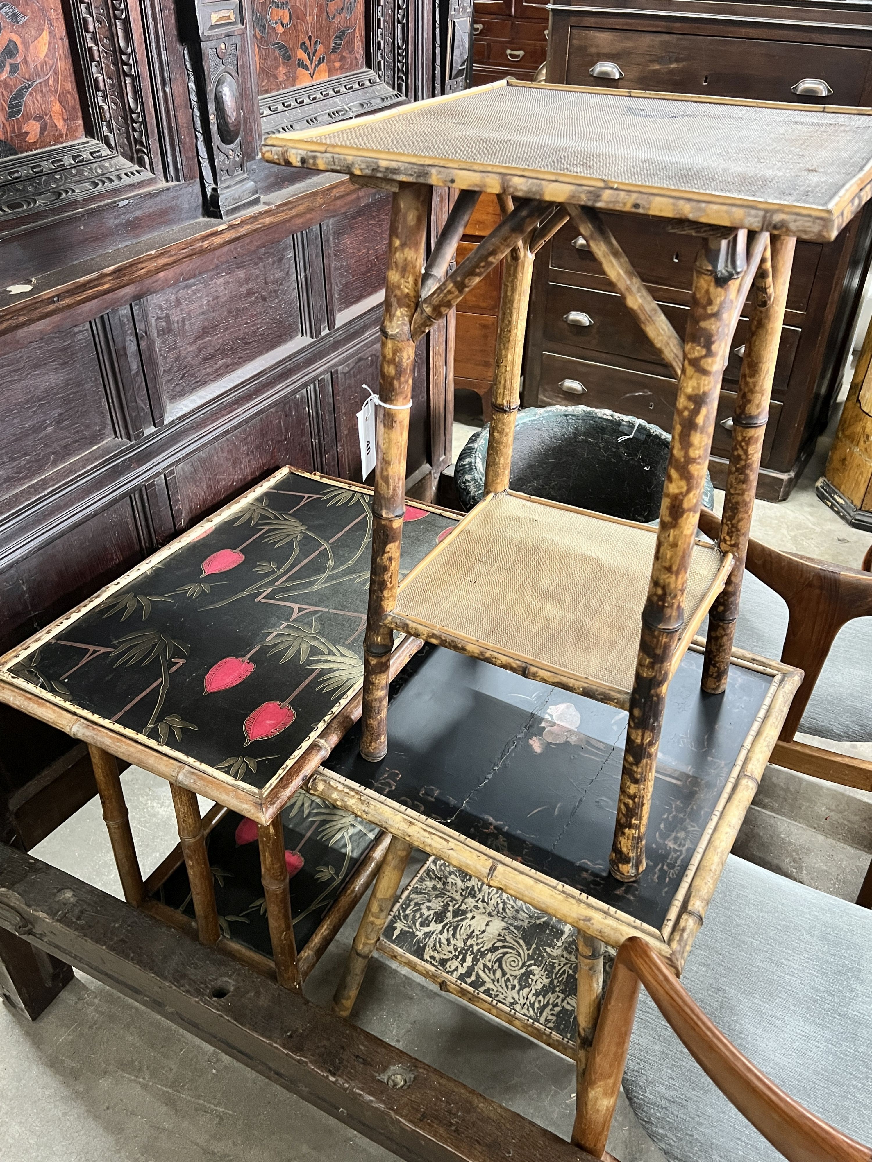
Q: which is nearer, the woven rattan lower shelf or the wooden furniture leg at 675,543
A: The wooden furniture leg.
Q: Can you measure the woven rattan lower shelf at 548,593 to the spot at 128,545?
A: About 60 cm.
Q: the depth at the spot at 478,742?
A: About 134 cm.
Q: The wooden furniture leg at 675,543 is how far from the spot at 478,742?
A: About 39 cm.
